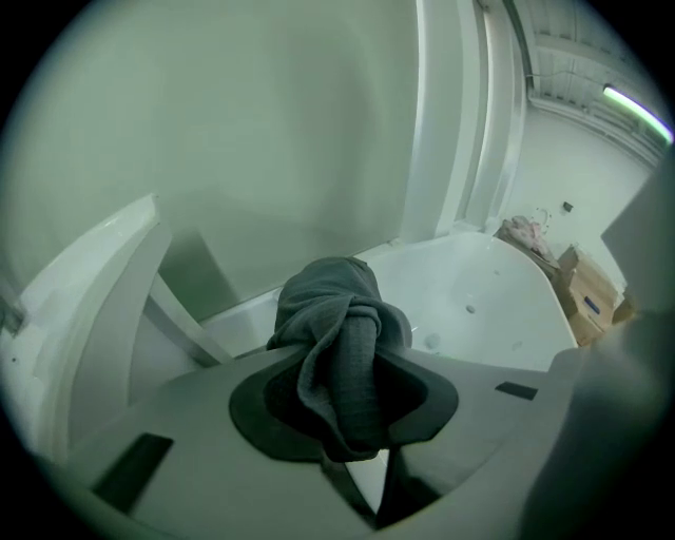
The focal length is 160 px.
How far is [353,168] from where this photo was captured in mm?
464

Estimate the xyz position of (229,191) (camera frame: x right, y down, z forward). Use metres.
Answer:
(-0.259, -0.179, 0.315)

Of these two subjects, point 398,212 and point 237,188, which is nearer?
point 237,188

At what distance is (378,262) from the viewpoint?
0.454 m

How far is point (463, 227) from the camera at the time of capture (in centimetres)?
112.5

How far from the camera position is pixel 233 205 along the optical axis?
0.336 meters

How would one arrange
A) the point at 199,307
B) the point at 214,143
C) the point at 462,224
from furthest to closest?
the point at 462,224 → the point at 199,307 → the point at 214,143

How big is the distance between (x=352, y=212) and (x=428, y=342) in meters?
0.708

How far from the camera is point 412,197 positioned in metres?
0.671

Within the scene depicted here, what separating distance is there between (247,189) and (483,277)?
1294mm

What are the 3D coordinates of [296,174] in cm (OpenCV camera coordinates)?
(-11.1, -24.6, 38.4)

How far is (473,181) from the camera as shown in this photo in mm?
1039

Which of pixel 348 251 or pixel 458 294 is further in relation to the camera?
pixel 458 294

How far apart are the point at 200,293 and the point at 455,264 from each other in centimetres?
117.9

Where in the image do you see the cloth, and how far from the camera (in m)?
(344, 349), 0.096 m

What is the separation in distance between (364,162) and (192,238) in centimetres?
55.1

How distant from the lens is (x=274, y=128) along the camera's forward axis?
292 millimetres

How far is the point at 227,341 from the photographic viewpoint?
1.291 ft
